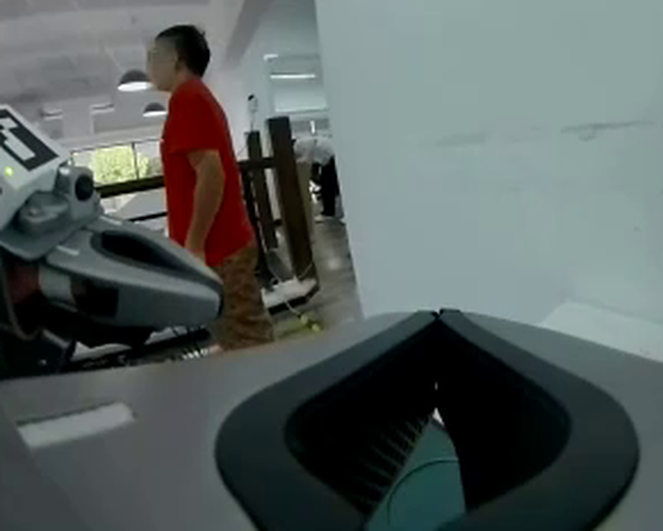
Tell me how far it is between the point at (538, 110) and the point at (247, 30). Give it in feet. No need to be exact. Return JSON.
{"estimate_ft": 10}

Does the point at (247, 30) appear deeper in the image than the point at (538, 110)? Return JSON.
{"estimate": true}

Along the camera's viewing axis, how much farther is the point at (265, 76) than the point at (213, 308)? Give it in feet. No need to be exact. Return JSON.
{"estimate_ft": 12}

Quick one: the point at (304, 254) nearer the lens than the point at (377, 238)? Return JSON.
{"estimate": false}

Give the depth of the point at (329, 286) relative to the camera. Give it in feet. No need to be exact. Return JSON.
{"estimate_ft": 9}

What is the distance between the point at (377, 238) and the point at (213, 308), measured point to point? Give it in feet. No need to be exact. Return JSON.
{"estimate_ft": 3}

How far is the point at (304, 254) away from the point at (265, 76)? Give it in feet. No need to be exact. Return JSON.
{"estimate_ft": 9}

